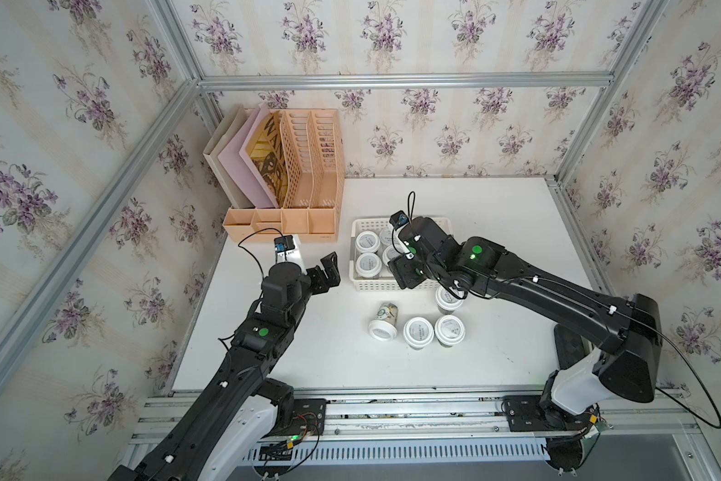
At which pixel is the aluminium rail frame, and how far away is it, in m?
(375, 428), 0.735 m
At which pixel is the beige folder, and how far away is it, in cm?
(234, 192), 96.3 cm
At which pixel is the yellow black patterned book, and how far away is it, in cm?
(274, 175), 103.3 cm
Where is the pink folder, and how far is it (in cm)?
(246, 177), 93.6 cm
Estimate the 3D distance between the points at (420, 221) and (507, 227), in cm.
60.4
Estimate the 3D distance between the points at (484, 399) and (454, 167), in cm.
76.2
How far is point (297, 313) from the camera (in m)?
0.629
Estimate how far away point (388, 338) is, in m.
0.830
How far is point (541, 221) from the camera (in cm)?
111.0
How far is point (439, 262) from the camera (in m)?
0.550
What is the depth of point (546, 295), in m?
0.467
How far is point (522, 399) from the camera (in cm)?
76.6
